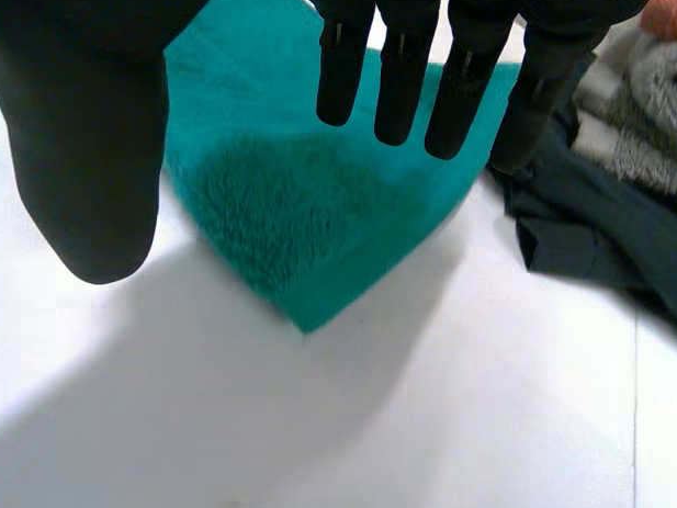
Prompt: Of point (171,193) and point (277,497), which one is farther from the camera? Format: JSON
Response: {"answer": "point (171,193)"}

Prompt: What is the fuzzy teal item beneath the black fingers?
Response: A towel or cloth

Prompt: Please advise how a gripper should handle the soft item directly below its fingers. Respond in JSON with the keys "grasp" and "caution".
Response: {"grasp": "Pinch a corner or edge of the fabric between the thumb and fingers and lift slowly.", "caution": "Avoid catching the neighbouring fabrics while lifting."}

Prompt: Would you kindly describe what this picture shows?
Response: A black robotic hand is positioned over a teal cloth on a white surface, with dark and grey fabrics lying to the right.

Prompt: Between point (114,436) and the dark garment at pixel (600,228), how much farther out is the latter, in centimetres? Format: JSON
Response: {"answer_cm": 10.7}

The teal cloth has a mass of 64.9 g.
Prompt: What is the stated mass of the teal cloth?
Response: 64.9 g

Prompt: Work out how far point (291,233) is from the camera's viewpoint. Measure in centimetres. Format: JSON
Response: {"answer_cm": 17.4}

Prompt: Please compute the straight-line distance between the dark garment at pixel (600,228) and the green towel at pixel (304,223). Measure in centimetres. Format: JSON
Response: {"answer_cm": 14.9}

